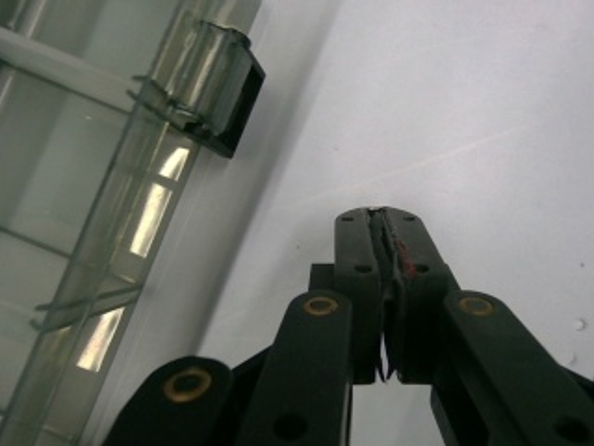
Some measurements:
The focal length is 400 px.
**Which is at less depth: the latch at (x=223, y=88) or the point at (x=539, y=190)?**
The latch at (x=223, y=88) is closer to the camera.

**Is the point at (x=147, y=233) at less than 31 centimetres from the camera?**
Yes

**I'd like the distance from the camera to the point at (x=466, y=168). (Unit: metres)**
Around 0.118 metres.

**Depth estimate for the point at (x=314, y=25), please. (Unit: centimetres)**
Somewhere near 12.4 centimetres.

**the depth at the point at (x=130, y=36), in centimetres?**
Around 12.7 centimetres.

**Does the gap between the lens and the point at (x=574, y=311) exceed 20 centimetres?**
No

